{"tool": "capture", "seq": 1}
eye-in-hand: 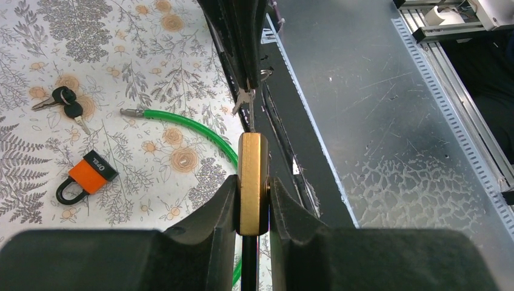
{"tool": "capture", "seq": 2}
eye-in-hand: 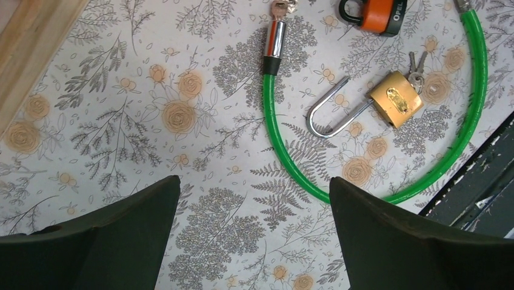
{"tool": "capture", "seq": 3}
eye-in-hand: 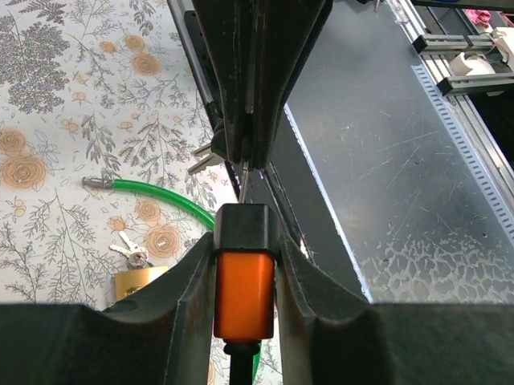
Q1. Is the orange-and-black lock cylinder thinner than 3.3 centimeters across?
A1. yes

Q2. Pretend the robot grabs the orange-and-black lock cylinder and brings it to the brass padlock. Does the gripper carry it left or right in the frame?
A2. left

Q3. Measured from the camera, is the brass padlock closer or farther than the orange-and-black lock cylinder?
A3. farther

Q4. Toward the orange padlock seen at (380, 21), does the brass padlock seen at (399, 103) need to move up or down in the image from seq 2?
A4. up

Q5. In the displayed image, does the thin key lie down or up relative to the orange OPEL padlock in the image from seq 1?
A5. up

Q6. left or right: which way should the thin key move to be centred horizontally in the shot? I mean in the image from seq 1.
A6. right

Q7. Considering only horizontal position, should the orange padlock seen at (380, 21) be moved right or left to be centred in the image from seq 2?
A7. left

